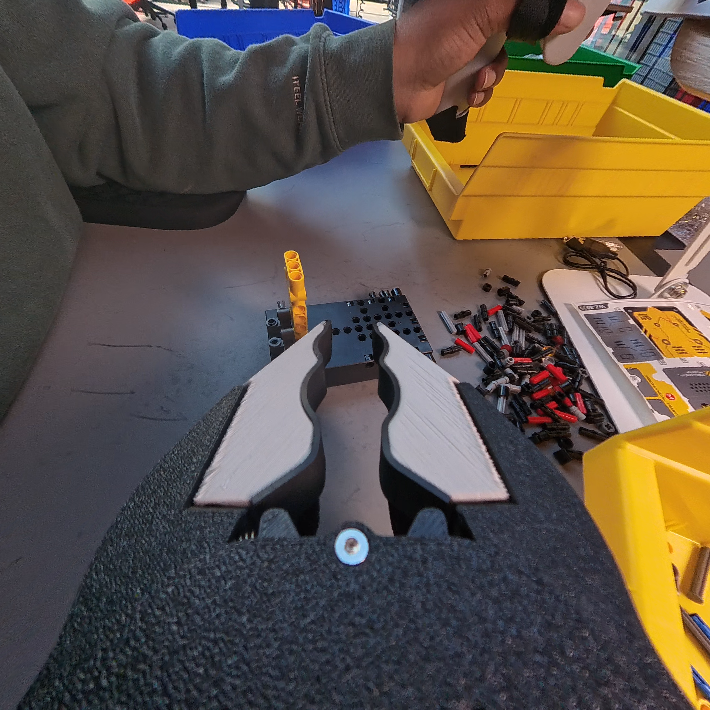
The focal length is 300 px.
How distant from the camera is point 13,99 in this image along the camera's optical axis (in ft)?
0.638

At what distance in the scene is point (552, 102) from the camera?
1.298 feet

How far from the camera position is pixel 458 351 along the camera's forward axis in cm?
22.8

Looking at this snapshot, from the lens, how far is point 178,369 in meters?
0.202

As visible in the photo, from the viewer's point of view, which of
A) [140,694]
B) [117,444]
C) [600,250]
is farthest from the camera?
[600,250]

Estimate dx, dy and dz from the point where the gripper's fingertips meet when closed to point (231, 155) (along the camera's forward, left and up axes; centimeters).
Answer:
(11.6, 11.1, 16.5)

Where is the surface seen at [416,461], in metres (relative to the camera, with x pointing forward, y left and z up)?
(0.071, -0.015, -0.025)

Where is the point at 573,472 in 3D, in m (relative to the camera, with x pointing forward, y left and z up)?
(0.183, -0.134, -0.072)

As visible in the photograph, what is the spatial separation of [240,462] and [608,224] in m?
0.439

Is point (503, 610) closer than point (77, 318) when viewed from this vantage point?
Yes

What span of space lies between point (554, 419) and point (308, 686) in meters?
0.211

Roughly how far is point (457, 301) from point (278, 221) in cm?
20.3

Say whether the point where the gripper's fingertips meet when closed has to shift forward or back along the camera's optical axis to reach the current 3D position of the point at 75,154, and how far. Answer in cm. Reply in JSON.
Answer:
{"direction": "forward", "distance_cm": 10.1}

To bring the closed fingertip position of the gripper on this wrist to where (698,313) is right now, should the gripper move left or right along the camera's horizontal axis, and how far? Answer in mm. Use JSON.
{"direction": "right", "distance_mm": 305}

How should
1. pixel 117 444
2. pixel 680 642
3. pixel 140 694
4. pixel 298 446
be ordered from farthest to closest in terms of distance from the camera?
1. pixel 117 444
2. pixel 680 642
3. pixel 298 446
4. pixel 140 694

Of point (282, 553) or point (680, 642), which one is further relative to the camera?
point (680, 642)

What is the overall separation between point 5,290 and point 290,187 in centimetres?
27.7

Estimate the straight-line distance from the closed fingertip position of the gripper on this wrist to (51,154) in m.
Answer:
0.291

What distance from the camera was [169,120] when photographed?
0.246 m

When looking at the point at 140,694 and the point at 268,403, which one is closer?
the point at 140,694

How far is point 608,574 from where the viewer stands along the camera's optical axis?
0.052 meters

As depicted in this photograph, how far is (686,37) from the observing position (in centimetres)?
19.0

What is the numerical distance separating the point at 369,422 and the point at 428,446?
0.118m

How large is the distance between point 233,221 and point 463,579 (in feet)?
1.135

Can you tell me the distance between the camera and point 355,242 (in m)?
0.306

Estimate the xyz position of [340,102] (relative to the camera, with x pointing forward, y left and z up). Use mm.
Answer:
(245, 12, 207)

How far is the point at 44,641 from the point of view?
0.401ft
